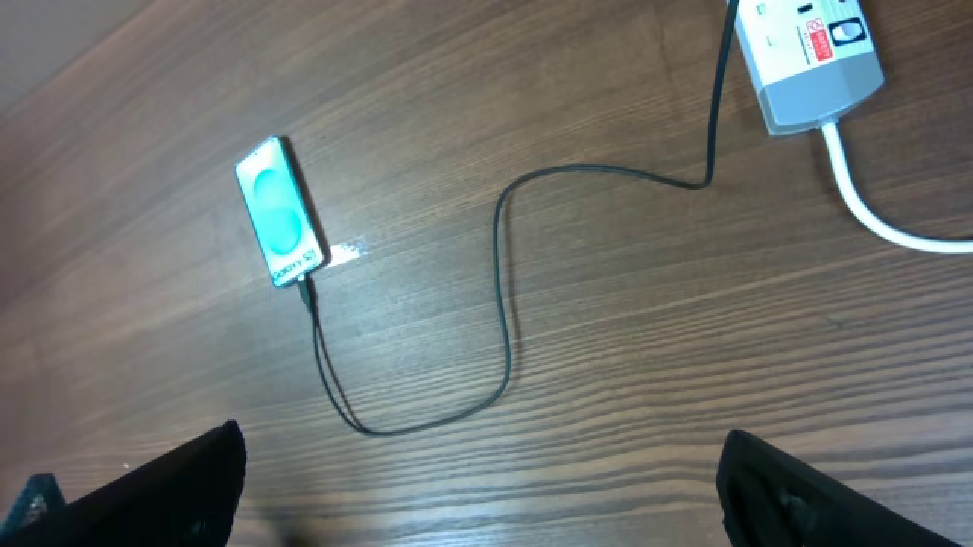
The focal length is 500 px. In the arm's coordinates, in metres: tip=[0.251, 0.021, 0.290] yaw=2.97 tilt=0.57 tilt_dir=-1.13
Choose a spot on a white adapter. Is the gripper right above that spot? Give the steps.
White adapter: pixel (806, 37)
Going straight down, the gripper lands at: (621, 330)
Gap right in the picture ≈ 0.119 m
Gap up in the picture ≈ 0.193 m
Picture right, in the arm's axes = (cos(yaw), sin(yaw)) = (cos(2.97), sin(2.97)) = (-0.985, 0.171)
Picture up, in the arm's axes = (-sin(yaw), cos(yaw)) = (-0.171, -0.985)
Move = gap right × picture right + gap up × picture up = 0.119 × (-0.985, 0.171) + 0.193 × (-0.171, -0.985) = (-0.150, -0.170) m
New position = tip + move = (0.251, 0.021) + (-0.150, -0.170) = (0.101, -0.149) m
Distance to move = √((-0.150)² + (-0.170)²) = 0.227 m
Lined up (within 0.02 m)? 0.227 ≥ 0.02, so no
